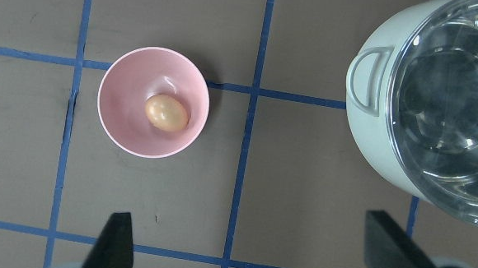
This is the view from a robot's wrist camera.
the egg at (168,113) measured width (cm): 5.8
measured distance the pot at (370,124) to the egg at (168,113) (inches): 9.3
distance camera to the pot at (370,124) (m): 0.421
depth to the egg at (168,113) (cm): 47.8
